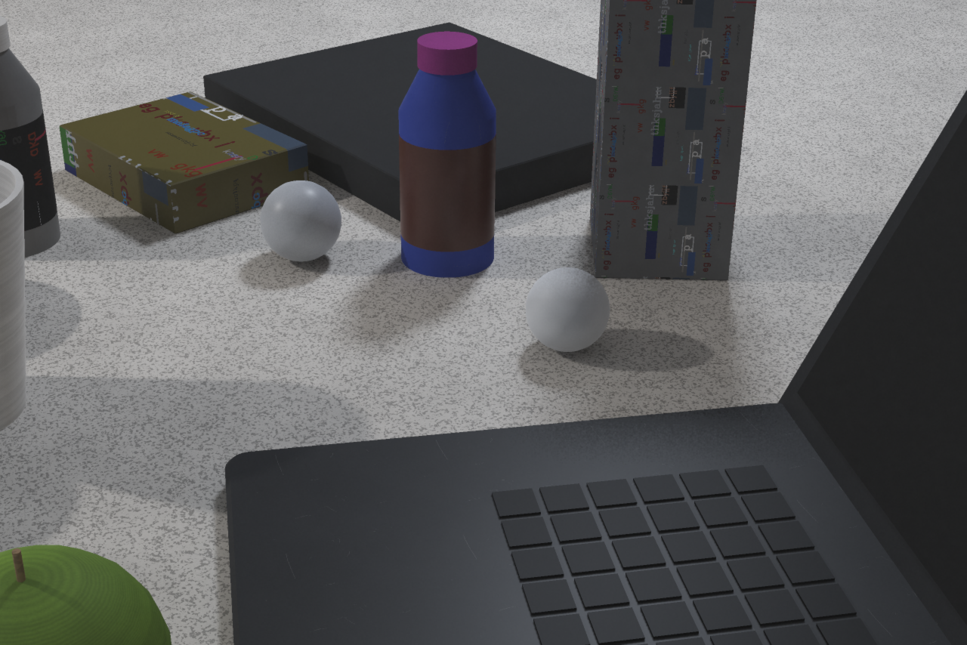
object width the bottle seen at <447, 161>:
5 cm
estimated width of the ball seen at <567, 310>:
4 cm
sensor-to-bottle seen at <447, 161> distance:
72 cm
max dimension of the bottle seen at <447, 161>:
13 cm
